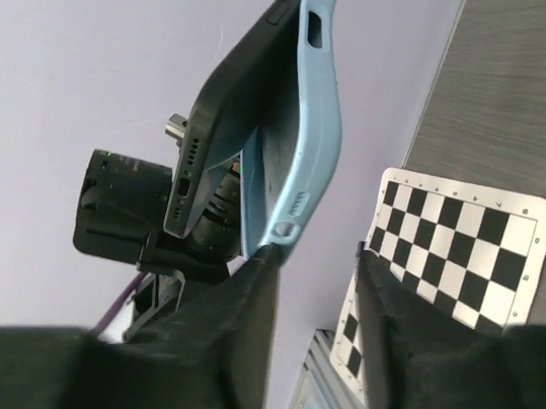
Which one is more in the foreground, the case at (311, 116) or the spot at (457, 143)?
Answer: the case at (311, 116)
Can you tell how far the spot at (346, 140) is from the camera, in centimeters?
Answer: about 70.0 cm
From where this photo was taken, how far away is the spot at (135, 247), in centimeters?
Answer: about 30.5 cm
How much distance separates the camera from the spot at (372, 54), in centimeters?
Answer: about 66.7 cm
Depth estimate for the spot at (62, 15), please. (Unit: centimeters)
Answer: about 56.2 cm
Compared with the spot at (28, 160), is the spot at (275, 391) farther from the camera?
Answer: yes
